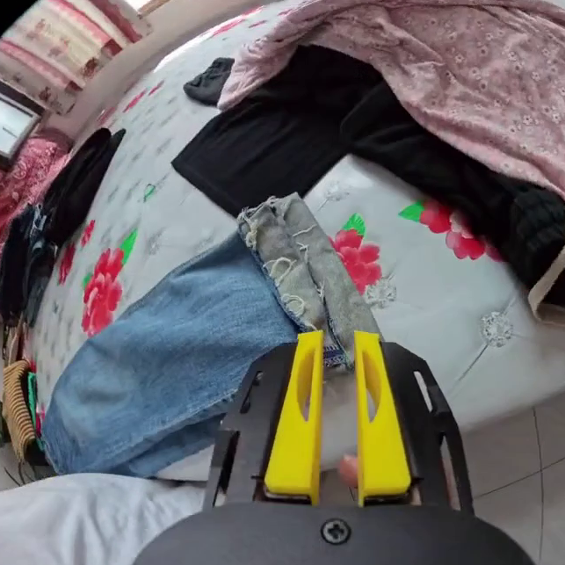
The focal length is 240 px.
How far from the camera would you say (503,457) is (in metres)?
0.63

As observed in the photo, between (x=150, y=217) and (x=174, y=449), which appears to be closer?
(x=174, y=449)

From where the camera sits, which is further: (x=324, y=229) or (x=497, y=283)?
(x=324, y=229)

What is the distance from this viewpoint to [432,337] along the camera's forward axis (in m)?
0.22

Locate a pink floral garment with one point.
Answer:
(502, 86)

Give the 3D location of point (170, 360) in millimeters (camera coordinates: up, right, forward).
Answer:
(-100, -161, 318)

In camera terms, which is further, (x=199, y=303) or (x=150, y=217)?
(x=150, y=217)

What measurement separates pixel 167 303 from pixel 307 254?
224 millimetres

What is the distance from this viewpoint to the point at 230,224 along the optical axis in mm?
372

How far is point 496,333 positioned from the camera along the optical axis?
0.19 meters

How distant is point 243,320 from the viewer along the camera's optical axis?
0.29m

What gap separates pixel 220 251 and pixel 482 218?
32.7 centimetres

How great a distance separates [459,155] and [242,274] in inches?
11.73

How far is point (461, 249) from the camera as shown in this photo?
0.23 m

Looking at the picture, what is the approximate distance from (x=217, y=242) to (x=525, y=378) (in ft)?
1.43

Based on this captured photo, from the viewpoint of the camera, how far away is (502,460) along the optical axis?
0.63 meters

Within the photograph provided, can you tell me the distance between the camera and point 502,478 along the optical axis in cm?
59.4

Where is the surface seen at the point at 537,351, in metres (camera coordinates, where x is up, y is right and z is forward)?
(-0.057, 0.268, 0.161)
